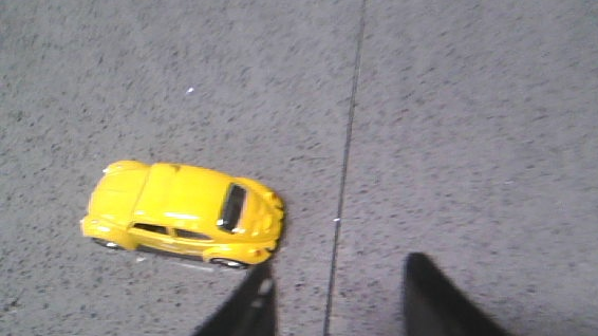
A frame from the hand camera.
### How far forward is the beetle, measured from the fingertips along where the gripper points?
Approximately 136 millimetres.

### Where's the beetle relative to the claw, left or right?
Left.

